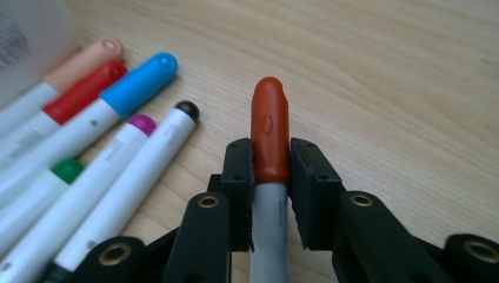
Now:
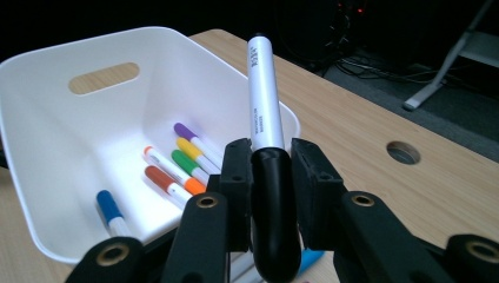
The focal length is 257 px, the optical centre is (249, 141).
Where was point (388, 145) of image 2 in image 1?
out of view
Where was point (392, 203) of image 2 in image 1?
out of view
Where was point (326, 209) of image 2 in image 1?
on the gripper
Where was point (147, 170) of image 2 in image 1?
out of view
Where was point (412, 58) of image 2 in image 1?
out of view
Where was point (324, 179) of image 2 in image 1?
on the gripper
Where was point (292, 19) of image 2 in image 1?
out of view
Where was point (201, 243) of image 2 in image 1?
on the gripper
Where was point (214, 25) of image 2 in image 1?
out of view
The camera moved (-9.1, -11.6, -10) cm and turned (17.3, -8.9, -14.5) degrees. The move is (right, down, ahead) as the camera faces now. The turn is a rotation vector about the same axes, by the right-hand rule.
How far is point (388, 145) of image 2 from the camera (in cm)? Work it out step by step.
Match in image 1: out of view, so can't triangulate
Depth: about 39.6 cm
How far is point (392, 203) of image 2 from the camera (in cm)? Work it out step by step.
Match in image 1: out of view, so can't triangulate
Depth: about 31.8 cm
